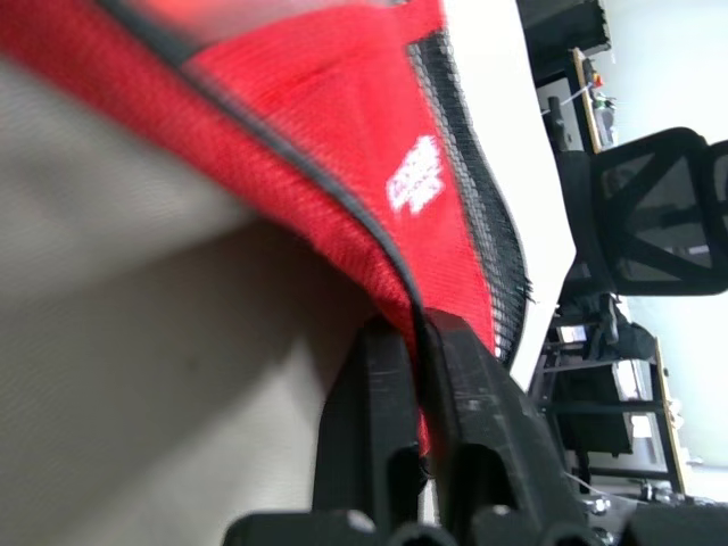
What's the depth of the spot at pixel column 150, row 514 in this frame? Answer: 8.2 cm
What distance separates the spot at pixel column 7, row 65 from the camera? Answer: 7.2 cm
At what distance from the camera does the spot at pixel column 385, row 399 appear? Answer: 6.5 cm
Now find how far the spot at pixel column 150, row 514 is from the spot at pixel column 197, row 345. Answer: 3.2 cm
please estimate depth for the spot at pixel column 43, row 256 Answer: 7.2 cm
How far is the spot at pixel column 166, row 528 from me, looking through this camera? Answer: 8.3 cm
